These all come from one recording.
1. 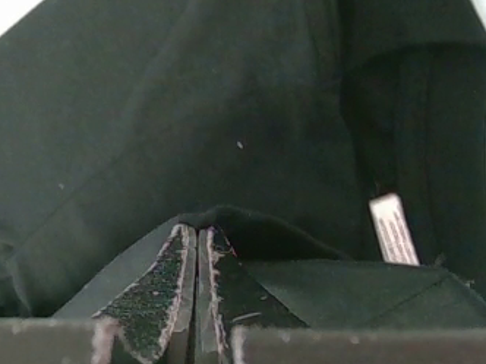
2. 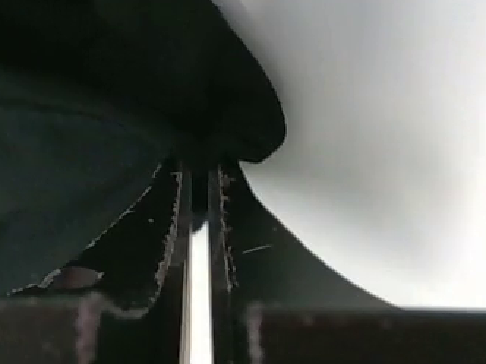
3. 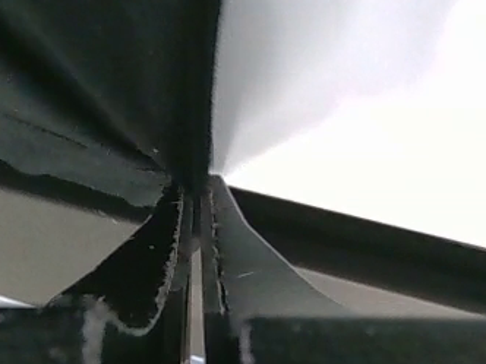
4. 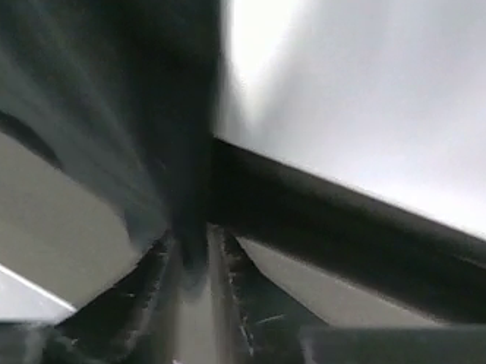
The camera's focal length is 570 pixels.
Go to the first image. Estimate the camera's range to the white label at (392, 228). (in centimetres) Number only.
21.5
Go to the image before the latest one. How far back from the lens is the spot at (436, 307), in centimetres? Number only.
17.1
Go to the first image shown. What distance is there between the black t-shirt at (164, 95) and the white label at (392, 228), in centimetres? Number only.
10.9
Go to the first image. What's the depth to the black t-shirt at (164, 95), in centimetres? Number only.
24.6
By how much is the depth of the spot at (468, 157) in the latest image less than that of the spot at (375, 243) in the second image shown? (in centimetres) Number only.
2.6
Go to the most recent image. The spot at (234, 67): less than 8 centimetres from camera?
nope
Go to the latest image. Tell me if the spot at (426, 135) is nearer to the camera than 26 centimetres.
yep
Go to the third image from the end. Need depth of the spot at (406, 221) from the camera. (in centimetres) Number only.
15.4
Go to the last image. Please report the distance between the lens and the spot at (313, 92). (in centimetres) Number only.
14.4
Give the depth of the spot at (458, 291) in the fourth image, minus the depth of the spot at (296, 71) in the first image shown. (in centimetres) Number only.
-4.9
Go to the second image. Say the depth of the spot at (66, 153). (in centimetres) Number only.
18.6
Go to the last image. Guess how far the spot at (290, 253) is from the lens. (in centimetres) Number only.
17.8
